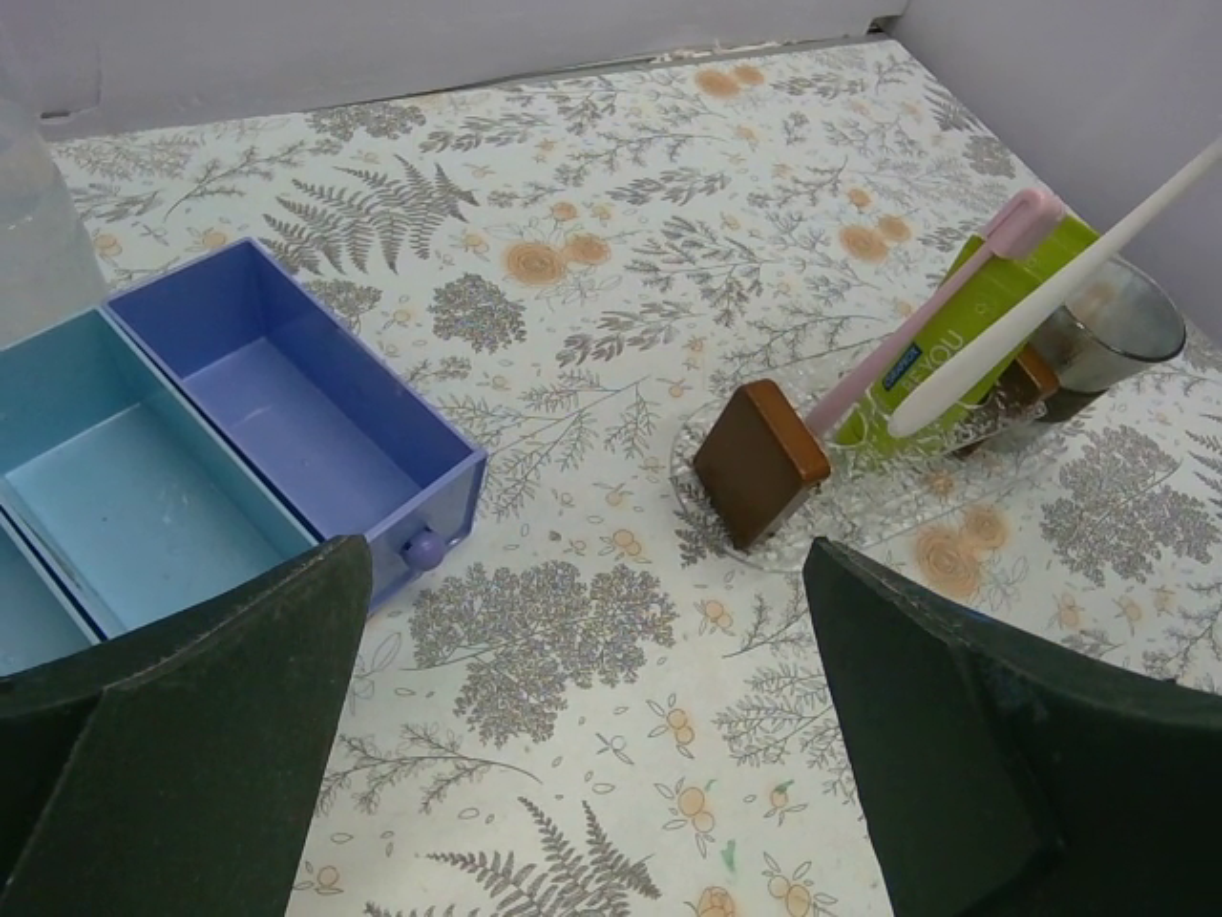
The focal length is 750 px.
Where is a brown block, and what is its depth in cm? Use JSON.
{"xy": [757, 463], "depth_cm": 36.9}
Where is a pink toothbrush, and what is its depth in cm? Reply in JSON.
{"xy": [1033, 211], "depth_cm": 29.5}
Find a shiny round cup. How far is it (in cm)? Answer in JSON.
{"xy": [1117, 325], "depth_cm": 44.2}
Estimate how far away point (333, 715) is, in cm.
13.0
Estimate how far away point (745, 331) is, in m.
0.50
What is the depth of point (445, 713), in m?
0.34
